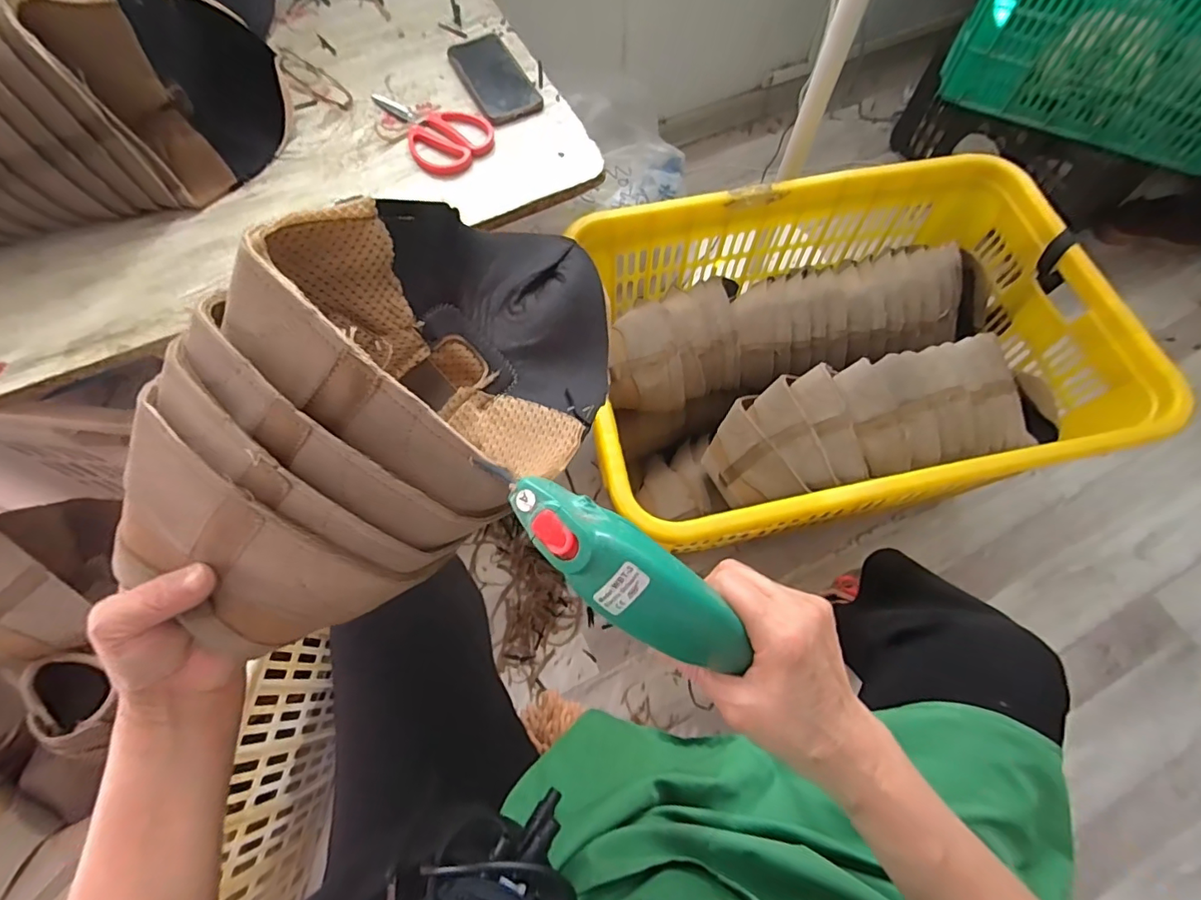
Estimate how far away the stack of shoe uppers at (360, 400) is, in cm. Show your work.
Edge pixels: (138, 400), (603, 400)
True size ~ 26.5 cm
Size in pixels = 603 - 138 = 465 px
Focal length ~ 520 px
Distance from the camera = focal length * true size / size in pixels = 520 * 26.5 / 465 = 29.6 cm
